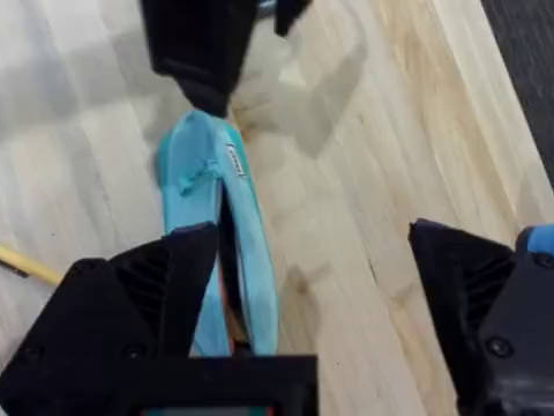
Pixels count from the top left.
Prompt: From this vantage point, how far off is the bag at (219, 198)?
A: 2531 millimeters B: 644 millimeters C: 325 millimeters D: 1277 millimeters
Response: C: 325 millimeters

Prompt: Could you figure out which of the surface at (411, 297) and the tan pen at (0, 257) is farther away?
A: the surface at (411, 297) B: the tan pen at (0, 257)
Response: A: the surface at (411, 297)

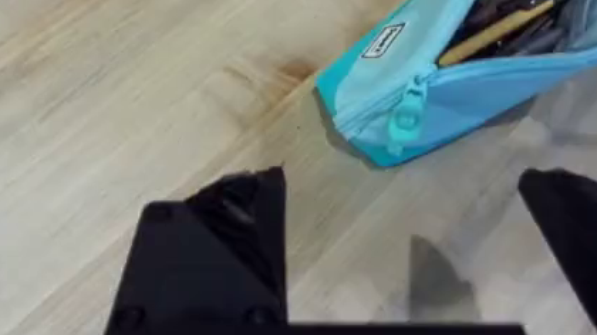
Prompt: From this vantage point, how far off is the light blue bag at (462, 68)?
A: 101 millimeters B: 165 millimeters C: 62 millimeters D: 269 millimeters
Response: D: 269 millimeters

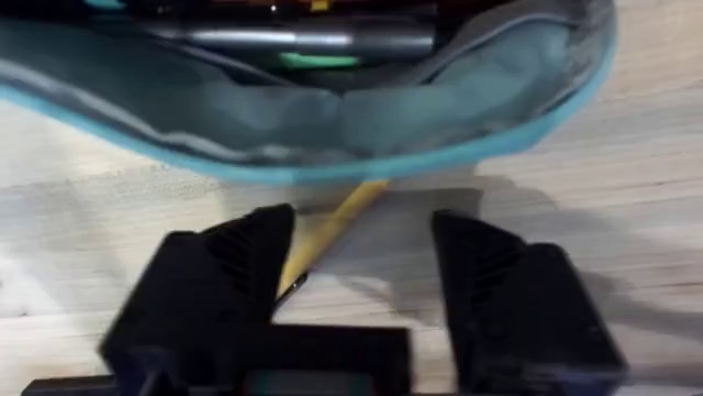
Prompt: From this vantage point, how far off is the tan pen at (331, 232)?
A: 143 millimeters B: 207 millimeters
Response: B: 207 millimeters

